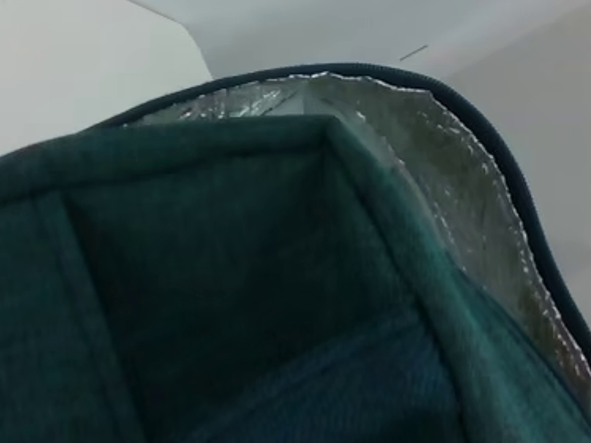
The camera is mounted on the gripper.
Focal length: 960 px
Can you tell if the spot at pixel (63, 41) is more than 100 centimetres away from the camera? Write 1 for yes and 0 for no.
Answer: 0
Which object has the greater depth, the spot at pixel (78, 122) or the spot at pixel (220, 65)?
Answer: spot at pixel (220, 65)
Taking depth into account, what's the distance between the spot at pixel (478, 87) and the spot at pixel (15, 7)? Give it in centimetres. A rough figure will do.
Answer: 100
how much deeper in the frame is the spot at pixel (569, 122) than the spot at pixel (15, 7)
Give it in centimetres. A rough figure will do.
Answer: 88
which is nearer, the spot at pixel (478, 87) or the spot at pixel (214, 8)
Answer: spot at pixel (214, 8)
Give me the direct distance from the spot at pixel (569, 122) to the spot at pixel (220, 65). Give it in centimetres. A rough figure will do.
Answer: 65
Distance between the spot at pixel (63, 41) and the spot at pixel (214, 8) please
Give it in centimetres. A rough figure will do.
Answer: 25
